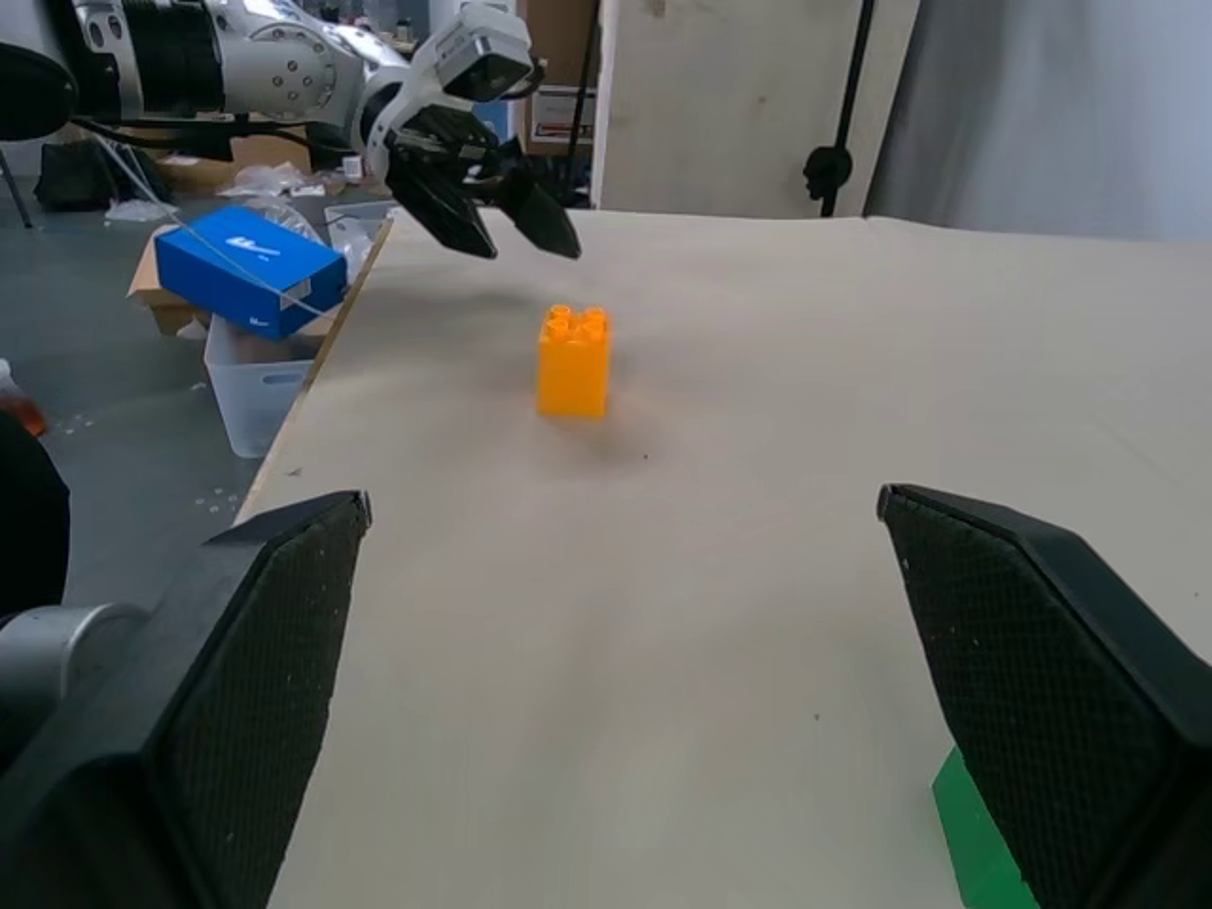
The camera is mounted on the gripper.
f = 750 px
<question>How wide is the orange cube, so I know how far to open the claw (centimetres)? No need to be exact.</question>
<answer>3 centimeters.</answer>
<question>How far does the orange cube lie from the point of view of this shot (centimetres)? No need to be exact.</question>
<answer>32 centimeters.</answer>
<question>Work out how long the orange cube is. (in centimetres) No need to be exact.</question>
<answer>5 centimeters.</answer>
